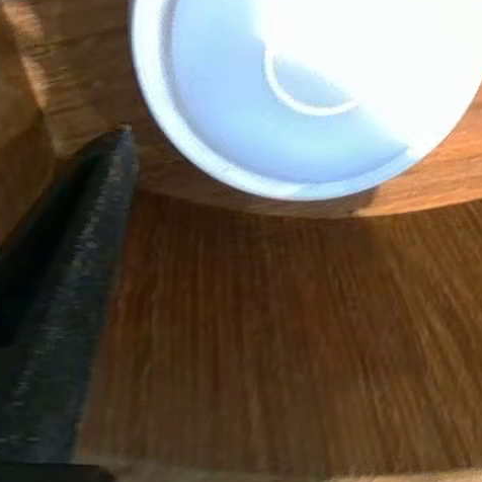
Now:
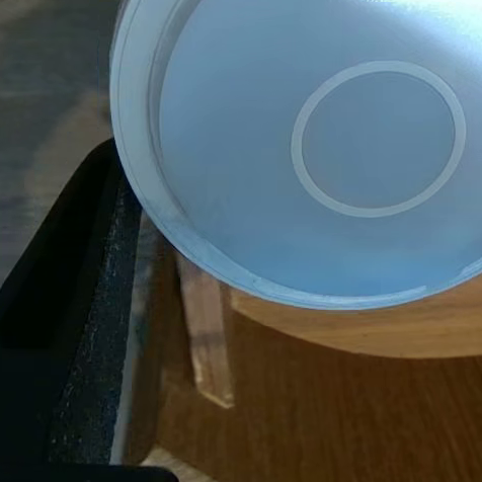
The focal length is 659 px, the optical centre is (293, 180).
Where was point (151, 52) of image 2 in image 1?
moved
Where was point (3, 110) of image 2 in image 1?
out of view
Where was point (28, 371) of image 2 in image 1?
on the gripper
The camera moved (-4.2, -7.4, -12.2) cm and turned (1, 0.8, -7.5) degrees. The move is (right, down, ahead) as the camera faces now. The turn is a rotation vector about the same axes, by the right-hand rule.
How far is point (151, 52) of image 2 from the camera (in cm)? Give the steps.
In image 1: it moved, so can't triangulate
Depth ~ 9.2 cm
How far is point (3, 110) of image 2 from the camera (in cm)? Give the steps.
In image 1: out of view, so can't triangulate
Depth ~ 73.4 cm
